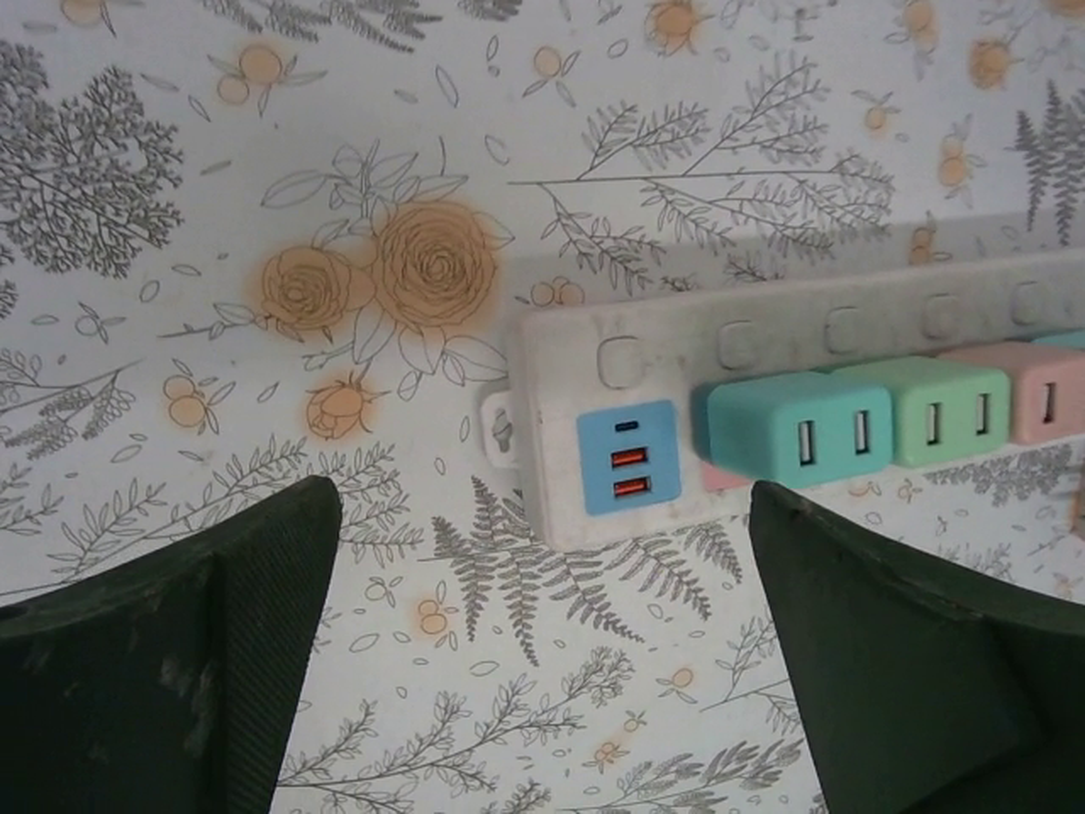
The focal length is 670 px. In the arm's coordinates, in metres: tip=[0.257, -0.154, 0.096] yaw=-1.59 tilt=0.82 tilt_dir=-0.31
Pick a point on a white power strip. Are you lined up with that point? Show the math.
White power strip: at (594, 356)
Going straight down, the gripper lands at: (471, 440)
Gap right in the picture ≈ 0.033 m
Gap up in the picture ≈ 0.029 m
Picture right, in the arm's axes = (cos(yaw), sin(yaw)) = (cos(-1.59), sin(-1.59)) = (-0.019, -1.000)
Picture up, in the arm's axes = (-sin(yaw), cos(yaw)) = (1.000, -0.019)
Move = gap right × picture right + gap up × picture up = 0.033 × (-0.019, -1.000) + 0.029 × (1.000, -0.019) = (0.028, -0.034) m
Target = tip + move = (0.257, -0.154) + (0.028, -0.034) = (0.285, -0.188) m
Distance to move = √(0.028² + (-0.034)²) = 0.044 m
Lined up (within 0.02 m)? 0.044 ≥ 0.02, so no
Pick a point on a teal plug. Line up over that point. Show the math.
Teal plug: at (797, 431)
Going straight down, the gripper lands at: (471, 440)
Gap right in the picture ≈ 0.075 m
Gap up in the picture ≈ 0.009 m
Picture right, in the arm's axes = (cos(yaw), sin(yaw)) = (cos(-1.59), sin(-1.59)) = (-0.019, -1.000)
Picture up, in the arm's axes = (-sin(yaw), cos(yaw)) = (1.000, -0.019)
Move = gap right × picture right + gap up × picture up = 0.075 × (-0.019, -1.000) + 0.009 × (1.000, -0.019) = (0.008, -0.075) m
Target = tip + move = (0.257, -0.154) + (0.008, -0.075) = (0.265, -0.229) m
Distance to move = √(0.008² + (-0.075)²) = 0.075 m
Already lined up (within 0.02 m)? 0.075 ≥ 0.02, so no
